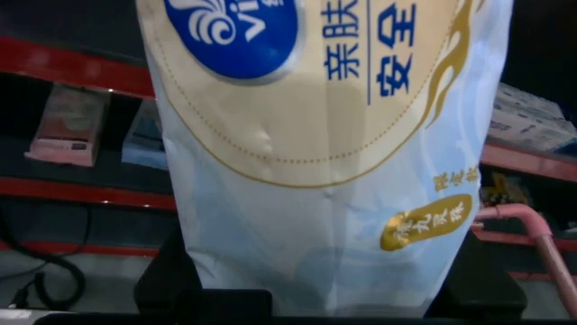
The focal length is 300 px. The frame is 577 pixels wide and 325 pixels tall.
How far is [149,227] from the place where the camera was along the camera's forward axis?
1.014 m

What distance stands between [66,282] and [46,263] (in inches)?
3.41

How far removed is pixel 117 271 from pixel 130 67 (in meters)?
0.896

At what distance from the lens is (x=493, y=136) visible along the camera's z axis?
515 mm

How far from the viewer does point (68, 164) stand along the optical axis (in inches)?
26.14

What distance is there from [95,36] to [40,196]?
1.623ft

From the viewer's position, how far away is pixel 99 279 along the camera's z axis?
98.4cm

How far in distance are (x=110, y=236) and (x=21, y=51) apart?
0.791 meters

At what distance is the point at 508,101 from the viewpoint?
1.627 ft

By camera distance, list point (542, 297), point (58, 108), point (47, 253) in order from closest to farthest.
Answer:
point (58, 108) → point (47, 253) → point (542, 297)

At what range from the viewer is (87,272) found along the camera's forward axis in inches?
38.55

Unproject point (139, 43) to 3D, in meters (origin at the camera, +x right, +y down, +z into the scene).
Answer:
(-0.178, -0.143, 0.359)

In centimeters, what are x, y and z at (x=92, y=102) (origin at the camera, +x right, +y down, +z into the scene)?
(-45.7, -14.3, 70.3)

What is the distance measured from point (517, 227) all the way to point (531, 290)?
754mm

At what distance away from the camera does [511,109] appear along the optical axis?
48.5 cm

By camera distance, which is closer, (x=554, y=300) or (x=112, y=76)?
(x=112, y=76)

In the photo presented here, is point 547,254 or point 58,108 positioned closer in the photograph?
point 547,254

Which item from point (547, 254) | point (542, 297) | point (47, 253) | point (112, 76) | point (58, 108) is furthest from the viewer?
point (542, 297)

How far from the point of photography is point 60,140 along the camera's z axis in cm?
64.6

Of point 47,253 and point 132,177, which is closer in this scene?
point 132,177

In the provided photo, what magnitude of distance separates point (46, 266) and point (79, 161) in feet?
1.779

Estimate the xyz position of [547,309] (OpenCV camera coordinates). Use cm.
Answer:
(126.2, 70.6, 146.9)

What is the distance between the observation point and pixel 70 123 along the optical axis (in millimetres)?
667
